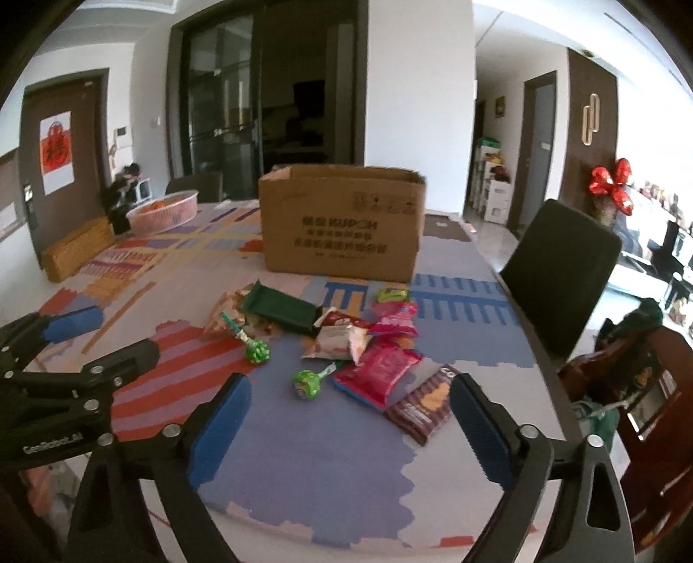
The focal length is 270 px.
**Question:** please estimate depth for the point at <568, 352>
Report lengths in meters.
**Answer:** 0.508 meters

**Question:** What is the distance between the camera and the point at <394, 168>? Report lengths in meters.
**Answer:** 0.421 meters

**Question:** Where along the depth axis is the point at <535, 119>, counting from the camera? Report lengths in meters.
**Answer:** 2.181 meters

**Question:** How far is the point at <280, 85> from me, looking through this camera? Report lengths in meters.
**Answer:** 1.412 meters

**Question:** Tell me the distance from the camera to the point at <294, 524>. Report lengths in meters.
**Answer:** 0.129 meters

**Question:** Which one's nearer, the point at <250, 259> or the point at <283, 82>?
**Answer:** the point at <250, 259>

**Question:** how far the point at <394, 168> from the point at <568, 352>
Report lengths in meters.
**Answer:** 0.612 meters

